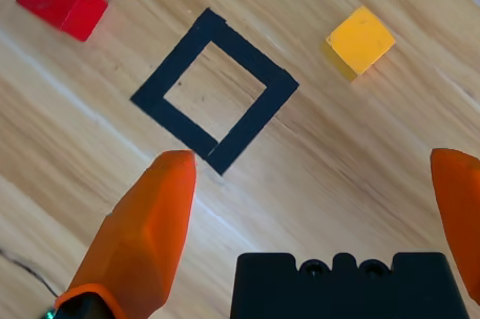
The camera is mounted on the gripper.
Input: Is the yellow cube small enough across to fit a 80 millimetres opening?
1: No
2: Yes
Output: 2
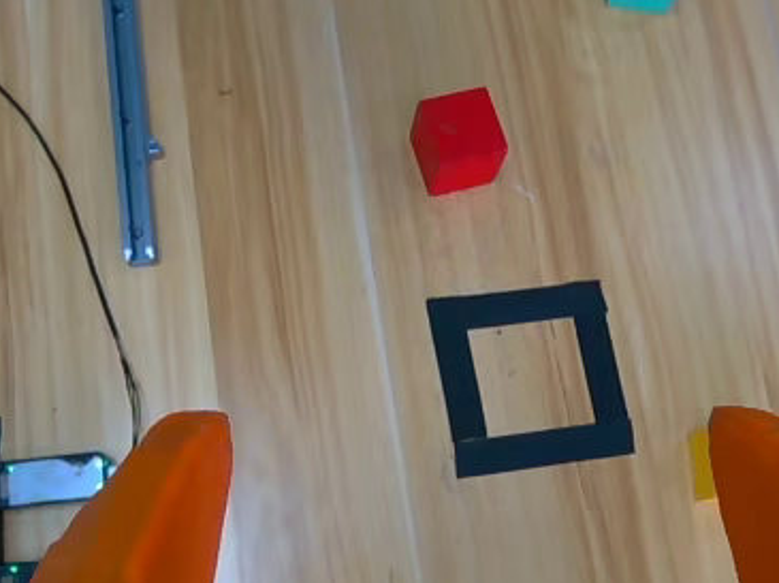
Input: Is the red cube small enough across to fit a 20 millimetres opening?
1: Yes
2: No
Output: 2
